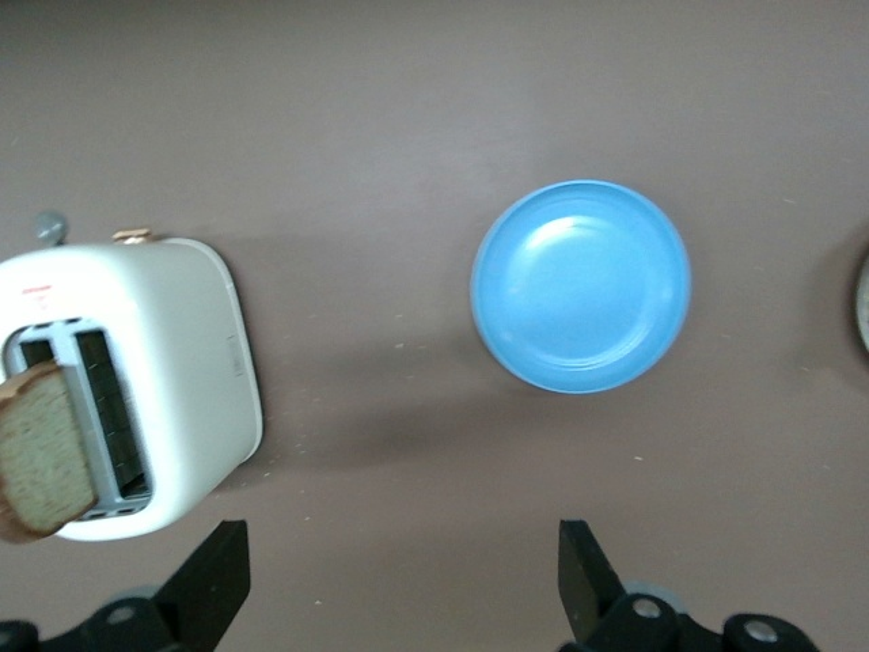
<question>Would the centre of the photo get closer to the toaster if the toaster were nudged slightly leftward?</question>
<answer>No</answer>
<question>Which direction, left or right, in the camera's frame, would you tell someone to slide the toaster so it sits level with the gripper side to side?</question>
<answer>Right</answer>
